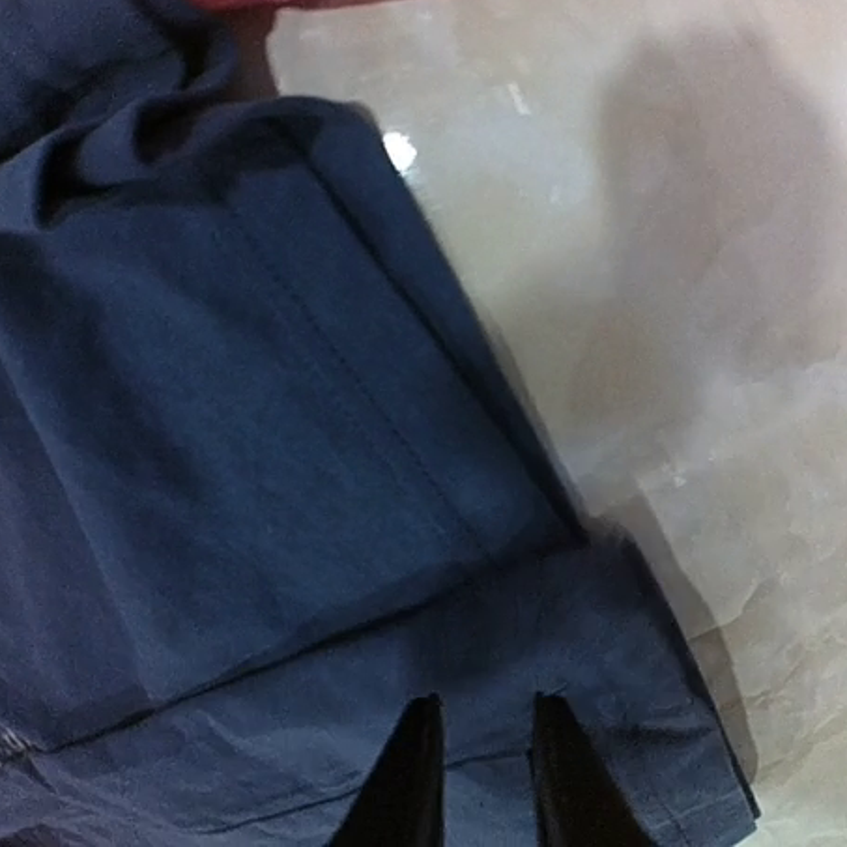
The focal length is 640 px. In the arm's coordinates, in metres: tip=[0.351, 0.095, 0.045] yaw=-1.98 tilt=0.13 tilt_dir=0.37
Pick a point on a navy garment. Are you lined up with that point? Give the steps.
Navy garment: pixel (221, 496)
Going straight down, the gripper lands at: (499, 614)
Gap right in the picture ≈ -0.057 m
Gap up in the picture ≈ 0.022 m
Picture right, in the arm's axes = (cos(yaw), sin(yaw)) = (cos(-1.98), sin(-1.98)) = (-0.398, -0.917)
Picture up, in the arm's axes = (-sin(yaw), cos(yaw)) = (0.917, -0.398)
Move = gap right · picture right + gap up · picture up = -0.057 · (-0.398, -0.917) + 0.022 · (0.917, -0.398) = (0.043, 0.044) m
New position = tip + move = (0.351, 0.095) + (0.043, 0.044) = (0.394, 0.139) m
Distance to move = √(0.043² + 0.044²) = 0.062 m
Lined up (within 0.02 m)? 0.062 ≥ 0.02, so no
